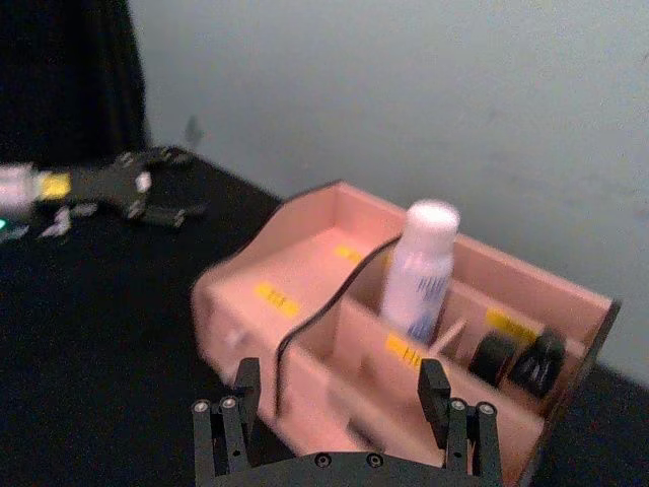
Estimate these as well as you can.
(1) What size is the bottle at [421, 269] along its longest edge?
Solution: 99 mm
